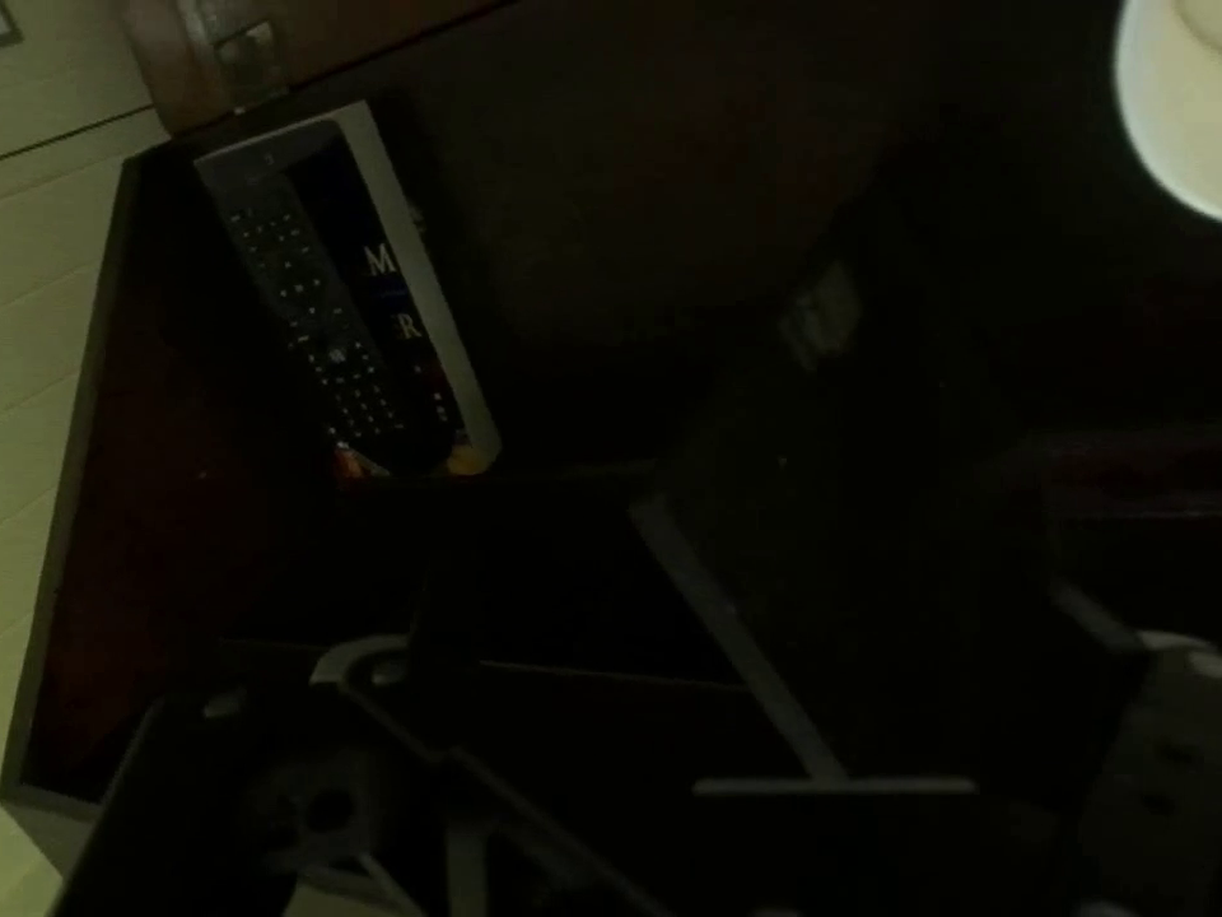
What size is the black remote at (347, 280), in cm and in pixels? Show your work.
True size ≈ 18.5 cm
Endpoints: (279, 130), (436, 474)
Size in pixels = √((436 − 279)² + (474 − 130)²) = 378 px
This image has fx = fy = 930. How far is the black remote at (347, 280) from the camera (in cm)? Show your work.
Depth = focal length × true size / size in pixels = 930 × 18.5 / 378 = 45.5 cm
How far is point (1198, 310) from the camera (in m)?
0.33
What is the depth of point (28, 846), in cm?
87.6
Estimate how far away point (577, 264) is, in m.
0.44
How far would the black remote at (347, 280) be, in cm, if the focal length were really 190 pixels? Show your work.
Depth = focal length × true size / size in pixels = 190 × 18.5 / 378 = 9.3 cm
